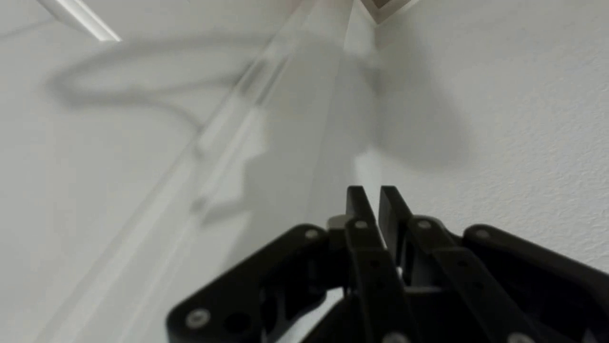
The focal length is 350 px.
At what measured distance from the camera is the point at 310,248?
0.113 meters

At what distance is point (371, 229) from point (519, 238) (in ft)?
0.161

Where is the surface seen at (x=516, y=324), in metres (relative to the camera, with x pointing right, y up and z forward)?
(0.044, -0.032, 0.073)

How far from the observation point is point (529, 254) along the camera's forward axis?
0.108 m

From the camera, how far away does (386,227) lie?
15.5 cm

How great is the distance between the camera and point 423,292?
0.095m

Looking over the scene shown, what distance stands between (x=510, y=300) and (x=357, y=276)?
36 millimetres

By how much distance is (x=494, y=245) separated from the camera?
11.4 cm

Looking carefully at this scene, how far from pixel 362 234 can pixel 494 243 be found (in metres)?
0.042

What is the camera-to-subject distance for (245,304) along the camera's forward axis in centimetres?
8.9

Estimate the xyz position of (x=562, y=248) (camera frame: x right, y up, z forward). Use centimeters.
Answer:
(23.0, -6.8, 31.4)

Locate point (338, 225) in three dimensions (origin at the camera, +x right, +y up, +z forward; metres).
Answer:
(0.012, -0.020, 0.134)

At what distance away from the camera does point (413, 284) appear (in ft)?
0.413

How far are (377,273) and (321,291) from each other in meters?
0.036

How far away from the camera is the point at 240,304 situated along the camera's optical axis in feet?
0.289

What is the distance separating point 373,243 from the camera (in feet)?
0.378
